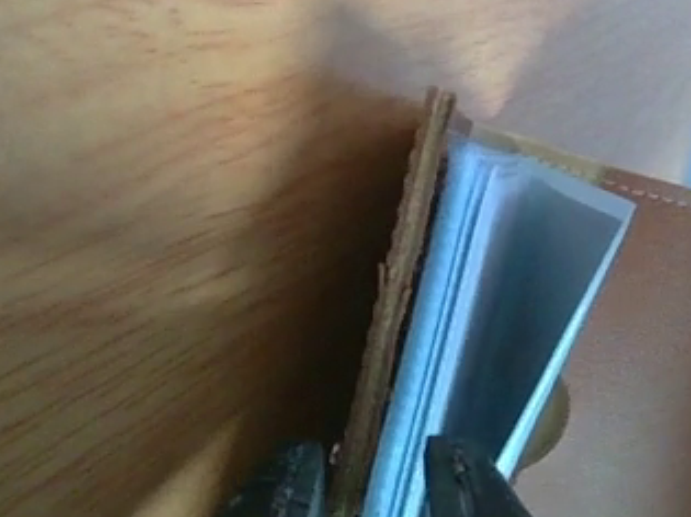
How far does pixel (77, 437) sit from pixel (380, 358)?
A) 7 centimeters
B) 5 centimeters

B) 5 centimeters

distance camera pixel (376, 415)
A) 6 centimeters
B) 12 centimeters

B) 12 centimeters

If I'm looking through this camera, how far away is pixel (292, 299)?
A) 11 centimeters
B) 6 centimeters

A) 11 centimeters

What's the distance to pixel (77, 437) from the camera position?
A) 17 centimeters
B) 8 centimeters

B) 8 centimeters

Roughly how much farther back than pixel (191, 82) is pixel (380, 358)?
A) 8 centimeters
B) 4 centimeters

B) 4 centimeters

